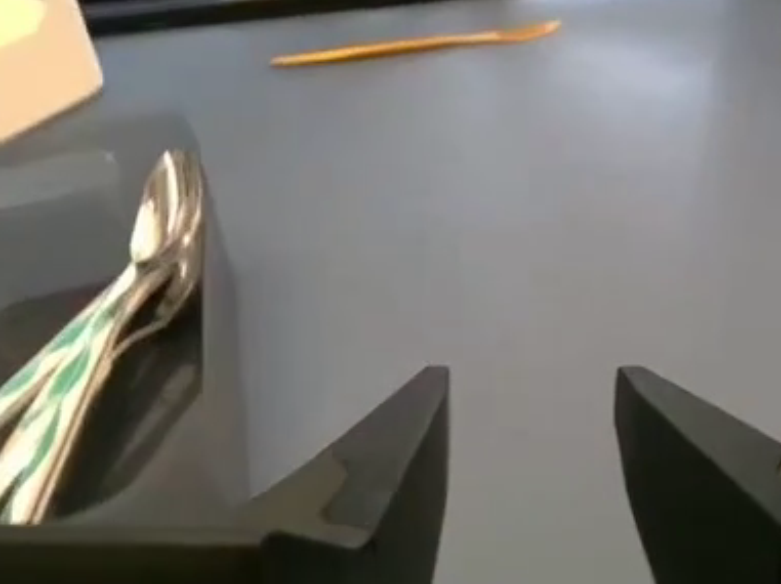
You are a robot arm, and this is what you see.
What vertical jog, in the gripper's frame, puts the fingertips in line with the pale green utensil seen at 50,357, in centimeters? down: 5.9 cm
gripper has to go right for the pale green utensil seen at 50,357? no
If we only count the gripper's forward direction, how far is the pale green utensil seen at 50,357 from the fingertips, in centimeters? 12.8 cm
